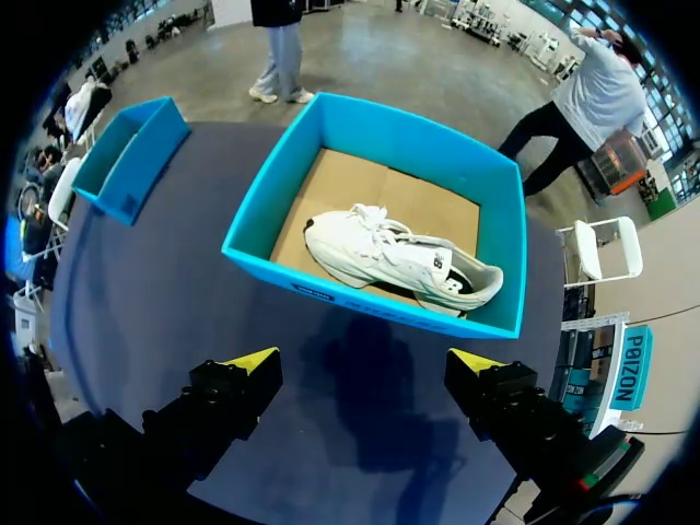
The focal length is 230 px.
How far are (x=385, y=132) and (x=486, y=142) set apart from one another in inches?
72.57

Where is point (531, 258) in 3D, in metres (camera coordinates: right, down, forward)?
(0.384, -0.024, 0.431)

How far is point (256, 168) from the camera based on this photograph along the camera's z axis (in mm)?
400

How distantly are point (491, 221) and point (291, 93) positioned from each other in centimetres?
182.8

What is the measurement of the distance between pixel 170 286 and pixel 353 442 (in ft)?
1.429

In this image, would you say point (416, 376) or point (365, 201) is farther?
point (365, 201)

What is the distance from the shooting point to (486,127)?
167.4 cm

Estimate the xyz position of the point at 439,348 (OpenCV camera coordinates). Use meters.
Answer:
(0.126, 0.135, 0.360)

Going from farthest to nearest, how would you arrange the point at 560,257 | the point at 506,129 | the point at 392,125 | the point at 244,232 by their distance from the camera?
the point at 506,129 > the point at 560,257 > the point at 392,125 > the point at 244,232

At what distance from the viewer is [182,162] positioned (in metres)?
0.385

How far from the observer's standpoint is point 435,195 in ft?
1.397

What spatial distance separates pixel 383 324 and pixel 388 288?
5.9 cm

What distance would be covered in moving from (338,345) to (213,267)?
0.256 meters

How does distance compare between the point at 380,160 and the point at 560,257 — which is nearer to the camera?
the point at 380,160

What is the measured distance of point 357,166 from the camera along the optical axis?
0.418m

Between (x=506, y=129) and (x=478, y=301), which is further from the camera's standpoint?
(x=506, y=129)

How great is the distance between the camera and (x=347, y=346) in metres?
0.344

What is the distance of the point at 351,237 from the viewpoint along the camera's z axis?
0.303m

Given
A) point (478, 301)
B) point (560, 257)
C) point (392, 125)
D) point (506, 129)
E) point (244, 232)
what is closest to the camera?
point (244, 232)

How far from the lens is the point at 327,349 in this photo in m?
0.339

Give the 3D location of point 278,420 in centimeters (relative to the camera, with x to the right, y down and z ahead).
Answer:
(-14.1, 24.7, 29.7)

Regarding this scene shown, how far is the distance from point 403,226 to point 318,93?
0.875ft

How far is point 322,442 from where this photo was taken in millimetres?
297
